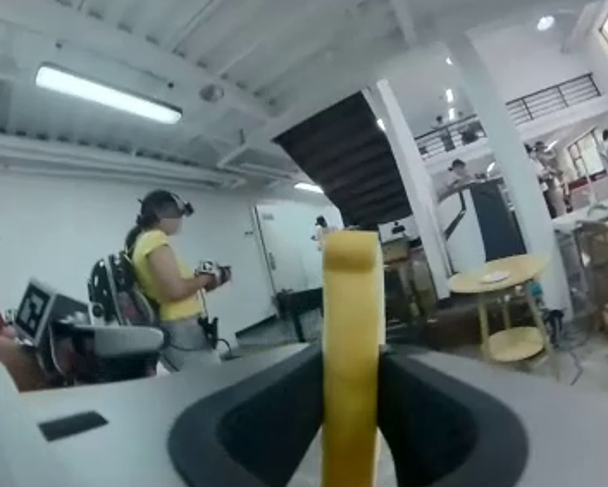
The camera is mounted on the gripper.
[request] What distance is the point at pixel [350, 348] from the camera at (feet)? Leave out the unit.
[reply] 0.3
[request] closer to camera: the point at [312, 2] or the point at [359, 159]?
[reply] point at [312, 2]
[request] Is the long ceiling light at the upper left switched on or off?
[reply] The ceiling light is switched on.
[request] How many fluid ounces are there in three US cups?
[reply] 24 fluid ounces
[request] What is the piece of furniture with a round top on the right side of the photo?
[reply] It is a round table with a lower shelf.
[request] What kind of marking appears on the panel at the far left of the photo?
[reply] A black-and-white square marker
